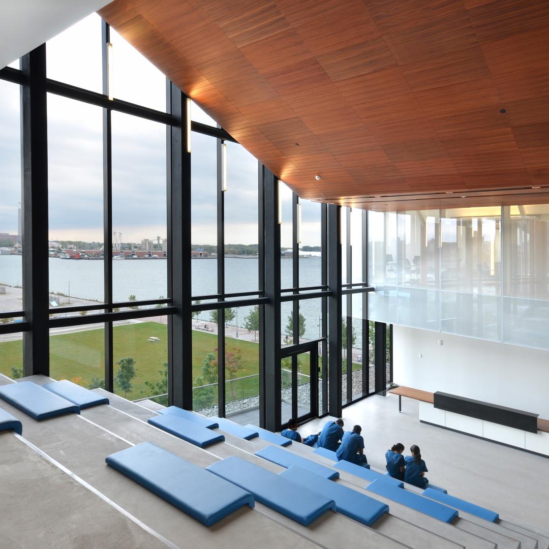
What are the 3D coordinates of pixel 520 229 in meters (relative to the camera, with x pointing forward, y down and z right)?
(8.74, -0.92, 4.98)

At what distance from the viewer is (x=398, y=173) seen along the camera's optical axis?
6719 millimetres

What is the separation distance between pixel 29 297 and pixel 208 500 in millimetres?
4123

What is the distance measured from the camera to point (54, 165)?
6145 millimetres

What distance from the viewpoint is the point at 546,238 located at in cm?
852

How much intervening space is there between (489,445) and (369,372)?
4.04m

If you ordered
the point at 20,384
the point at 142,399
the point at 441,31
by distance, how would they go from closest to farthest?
the point at 441,31
the point at 20,384
the point at 142,399

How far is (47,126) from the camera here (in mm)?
5887

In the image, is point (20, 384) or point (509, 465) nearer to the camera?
point (20, 384)

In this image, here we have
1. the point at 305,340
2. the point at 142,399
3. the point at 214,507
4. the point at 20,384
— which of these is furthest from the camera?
the point at 305,340

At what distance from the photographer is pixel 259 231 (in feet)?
30.8

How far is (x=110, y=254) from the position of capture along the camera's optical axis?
264 inches

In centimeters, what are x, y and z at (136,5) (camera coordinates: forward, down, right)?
(467, -291, -149)

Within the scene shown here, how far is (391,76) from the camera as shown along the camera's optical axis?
4742mm

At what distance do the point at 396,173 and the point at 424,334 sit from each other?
237 inches

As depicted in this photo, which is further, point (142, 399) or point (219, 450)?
point (142, 399)

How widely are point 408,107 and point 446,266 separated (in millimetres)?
5575

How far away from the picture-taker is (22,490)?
2.59 metres

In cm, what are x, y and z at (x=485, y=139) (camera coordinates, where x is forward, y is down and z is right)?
(536, -168, 261)

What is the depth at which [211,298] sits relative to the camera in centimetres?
827

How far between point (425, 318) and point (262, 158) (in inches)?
215

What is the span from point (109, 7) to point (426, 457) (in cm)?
927

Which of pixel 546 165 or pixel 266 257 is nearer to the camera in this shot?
pixel 546 165
